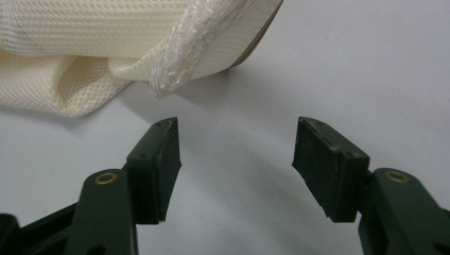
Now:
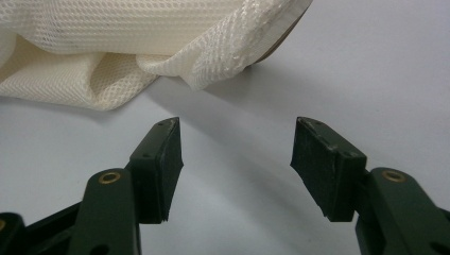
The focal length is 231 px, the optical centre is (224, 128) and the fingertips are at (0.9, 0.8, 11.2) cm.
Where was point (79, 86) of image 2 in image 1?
[44, 91]
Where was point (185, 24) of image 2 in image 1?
[153, 27]
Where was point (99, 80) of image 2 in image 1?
[67, 84]
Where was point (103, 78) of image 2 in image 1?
[72, 82]
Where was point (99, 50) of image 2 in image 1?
[66, 53]
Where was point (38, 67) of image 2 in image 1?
[3, 70]
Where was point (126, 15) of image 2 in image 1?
[90, 16]
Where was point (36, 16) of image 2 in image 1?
out of view
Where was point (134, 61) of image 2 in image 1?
[105, 65]
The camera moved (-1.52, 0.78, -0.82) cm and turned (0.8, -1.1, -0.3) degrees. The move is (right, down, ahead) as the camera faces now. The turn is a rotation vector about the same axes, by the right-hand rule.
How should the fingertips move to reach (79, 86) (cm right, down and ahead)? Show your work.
Same point in image 1: (44, 91)
Lens distortion: small
With the camera's turn undone = (44, 91) rotated by (-0.8, 1.1, 0.3) degrees = (52, 94)
Disparity in x = 52 − 79 = -27 px
Pixels from centre = 52 − 224 = -172 px
Depth = (focal length × move right − pixels from centre × move ahead) / disparity = (231 × (-1.52) − (-172) × (-0.82)) / (-27) = (-351.12 − 141.04) / (-27) = -492.16 / (-27) = 18.2 cm
Right of the camera = (x − centre x) × depth / focal length = (79 − 224) × 18.2 / 231 = -11.4 cm
Down from the camera = (y − centre y) × depth / focal length = (86 − 128) × 18.2 / 231 = -3.3 cm
Offset = (right, down, depth) − fingertips = (-11.4, -3.3, 18.2) − (0.9, 0.8, 11.2) = (-12.3, -4.1, 7.0) cm
Would closing now pinch that exact spot? no
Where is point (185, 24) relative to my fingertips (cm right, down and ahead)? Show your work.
Same point in image 1: (153, 27)
Lens distortion: small
With the camera's turn undone = (153, 27) rotated by (-0.8, 1.1, 0.3) degrees = (159, 31)
Disparity in x = 159 − 185 = -26 px
Pixels from centre = 159 − 224 = -65 px
Depth = (focal length × move right − pixels from centre × move ahead) / disparity = (231 × (-1.52) − (-65) × (-0.82)) / (-26) = (-351.12 − 53.3) / (-26) = -404.42 / (-26) = 15.6 cm
Right of the camera = (x − centre x) × depth / focal length = (185 − 224) × 15.6 / 231 = -2.6 cm
Down from the camera = (y − centre y) × depth / focal length = (24 − 128) × 15.6 / 231 = -7.0 cm
Offset = (right, down, depth) − fingertips = (-2.6, -7.0, 15.6) − (0.9, 0.8, 11.2) = (-3.5, -7.8, 4.4) cm
Would closing now pinch that exact spot? no
